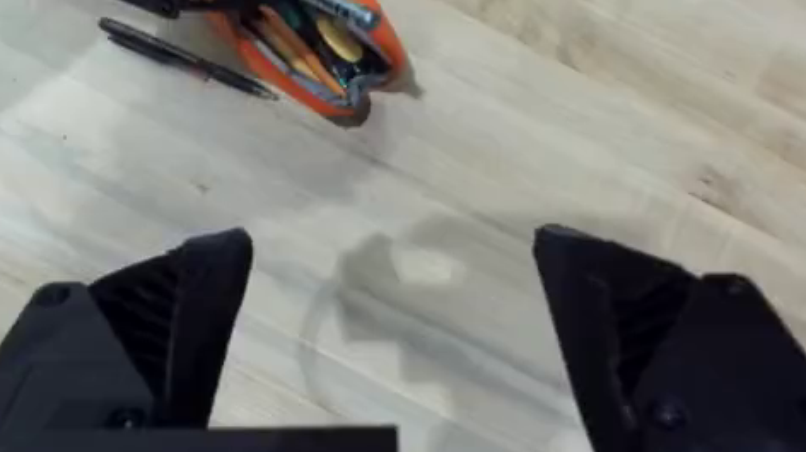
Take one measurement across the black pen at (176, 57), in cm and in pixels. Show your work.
Real size ≈ 14.5 cm
Opposite edges: (99, 25), (276, 99)
Size in the image = √((276 − 99)² + (99 − 25)²) = 192 px
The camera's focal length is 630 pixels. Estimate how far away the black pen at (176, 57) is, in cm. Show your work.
Distance = focal length × real size ÷ size in the image = 630 × 14.5 ÷ 192 = 47.6 cm
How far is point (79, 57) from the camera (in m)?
0.48
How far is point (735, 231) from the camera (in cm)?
47.6
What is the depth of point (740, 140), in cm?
47.7
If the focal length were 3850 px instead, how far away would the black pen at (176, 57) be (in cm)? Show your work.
Distance = focal length × real size ÷ size in the image = 3850 × 14.5 ÷ 192 = 290.8 cm
